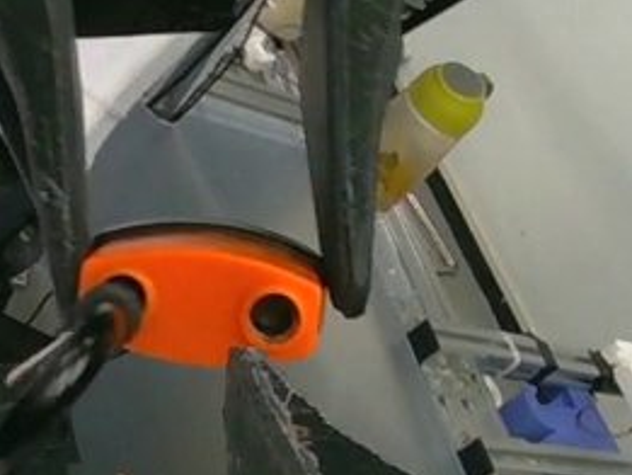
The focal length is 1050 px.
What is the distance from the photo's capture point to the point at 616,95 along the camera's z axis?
8.611ft

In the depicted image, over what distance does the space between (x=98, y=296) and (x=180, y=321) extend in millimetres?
15

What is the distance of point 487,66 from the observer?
2902mm

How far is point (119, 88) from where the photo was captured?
1.784 feet

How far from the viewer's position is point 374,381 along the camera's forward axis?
0.893 m

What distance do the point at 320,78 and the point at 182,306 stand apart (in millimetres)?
50

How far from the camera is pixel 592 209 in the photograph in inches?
103.15

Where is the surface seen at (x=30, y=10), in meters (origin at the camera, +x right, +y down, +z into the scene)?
(-0.050, -0.039, 0.177)

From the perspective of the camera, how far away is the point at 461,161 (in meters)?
2.924

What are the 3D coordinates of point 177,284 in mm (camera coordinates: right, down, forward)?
(-24, 8, 177)

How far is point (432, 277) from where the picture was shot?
1054mm

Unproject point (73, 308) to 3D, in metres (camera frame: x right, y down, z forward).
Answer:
(-0.042, 0.012, 0.179)

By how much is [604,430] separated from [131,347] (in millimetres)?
946

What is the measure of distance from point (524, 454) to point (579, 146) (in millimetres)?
1849

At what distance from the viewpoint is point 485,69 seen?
9.518ft

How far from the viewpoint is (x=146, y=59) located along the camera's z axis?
53.8 cm
